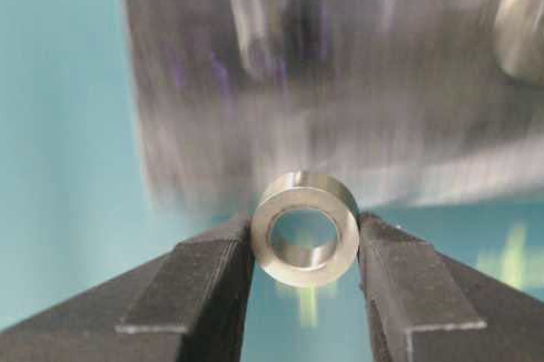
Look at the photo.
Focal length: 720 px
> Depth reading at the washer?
Close to 15.2 cm.
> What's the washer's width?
2.2 cm, roughly.
